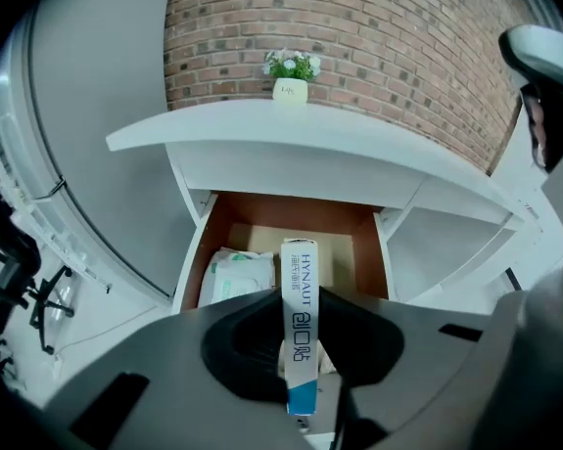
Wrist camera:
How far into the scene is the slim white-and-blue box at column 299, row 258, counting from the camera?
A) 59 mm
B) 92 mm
B
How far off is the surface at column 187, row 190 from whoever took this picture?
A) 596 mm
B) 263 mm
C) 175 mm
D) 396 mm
C
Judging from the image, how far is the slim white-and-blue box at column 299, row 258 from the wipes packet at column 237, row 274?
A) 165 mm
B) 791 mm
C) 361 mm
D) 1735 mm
A
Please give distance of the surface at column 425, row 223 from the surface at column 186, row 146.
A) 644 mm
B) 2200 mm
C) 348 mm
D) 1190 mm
A
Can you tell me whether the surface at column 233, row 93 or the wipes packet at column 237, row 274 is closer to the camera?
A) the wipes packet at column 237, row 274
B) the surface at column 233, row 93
A
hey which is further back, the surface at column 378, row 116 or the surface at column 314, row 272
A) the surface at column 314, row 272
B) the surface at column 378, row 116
B
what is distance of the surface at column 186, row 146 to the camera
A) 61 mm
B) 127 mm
B
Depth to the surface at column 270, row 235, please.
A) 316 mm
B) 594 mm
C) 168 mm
A
